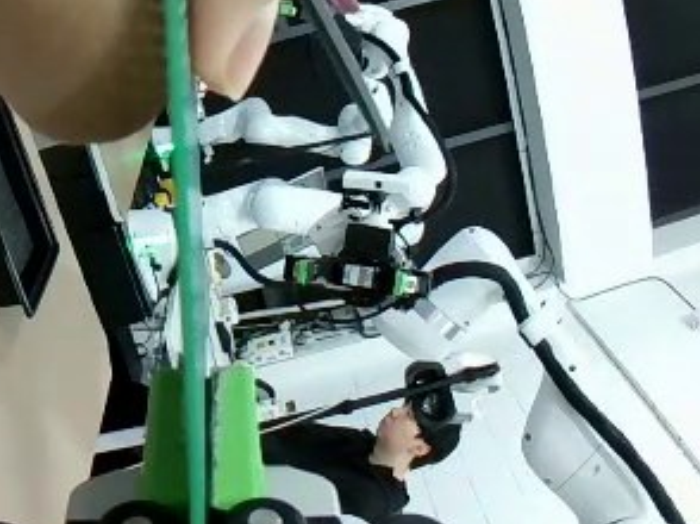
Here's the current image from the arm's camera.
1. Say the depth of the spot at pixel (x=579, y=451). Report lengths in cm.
96.2 centimetres
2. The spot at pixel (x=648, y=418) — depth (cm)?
389.5 centimetres
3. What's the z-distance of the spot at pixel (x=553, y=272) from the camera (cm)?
515.7 centimetres
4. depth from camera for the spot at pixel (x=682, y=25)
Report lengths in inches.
187.0 inches
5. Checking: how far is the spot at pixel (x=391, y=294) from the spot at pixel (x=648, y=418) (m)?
3.341 metres
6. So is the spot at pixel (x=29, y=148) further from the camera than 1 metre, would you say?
No
